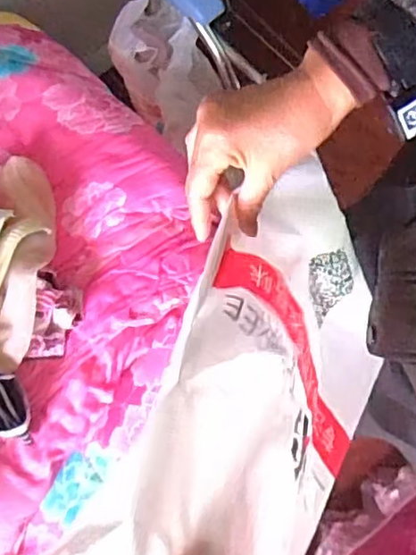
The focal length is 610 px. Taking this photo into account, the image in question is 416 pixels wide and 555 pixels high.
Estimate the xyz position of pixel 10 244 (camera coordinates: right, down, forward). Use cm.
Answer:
(-24.4, -4.5, 77.5)

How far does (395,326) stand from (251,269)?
0.357ft

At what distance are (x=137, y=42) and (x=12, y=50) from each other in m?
0.20

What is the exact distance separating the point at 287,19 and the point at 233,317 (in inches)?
48.41

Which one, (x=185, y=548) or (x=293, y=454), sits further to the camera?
(x=293, y=454)

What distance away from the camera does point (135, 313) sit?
814mm

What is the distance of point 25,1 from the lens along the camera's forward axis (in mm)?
1106

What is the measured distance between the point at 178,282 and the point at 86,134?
25.8 cm

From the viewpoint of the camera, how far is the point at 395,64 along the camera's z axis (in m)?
0.39

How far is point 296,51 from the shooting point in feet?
4.87

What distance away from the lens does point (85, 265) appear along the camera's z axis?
0.84 metres

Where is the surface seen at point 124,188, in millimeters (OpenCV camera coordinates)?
(-116, -127, 853)

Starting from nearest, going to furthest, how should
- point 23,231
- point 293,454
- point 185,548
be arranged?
1. point 185,548
2. point 293,454
3. point 23,231

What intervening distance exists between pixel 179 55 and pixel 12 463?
0.66 m

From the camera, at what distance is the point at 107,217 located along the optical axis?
84.5 cm

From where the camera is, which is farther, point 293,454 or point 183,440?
point 293,454

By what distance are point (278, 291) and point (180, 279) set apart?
0.38m

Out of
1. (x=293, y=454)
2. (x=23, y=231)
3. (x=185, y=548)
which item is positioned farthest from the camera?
(x=23, y=231)

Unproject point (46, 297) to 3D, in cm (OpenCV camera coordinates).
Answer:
(-19.9, 1.9, 78.8)

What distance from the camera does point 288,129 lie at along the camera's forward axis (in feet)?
1.31

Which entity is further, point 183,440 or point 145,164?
point 145,164

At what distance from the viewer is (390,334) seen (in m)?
0.44

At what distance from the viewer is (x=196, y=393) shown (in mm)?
374
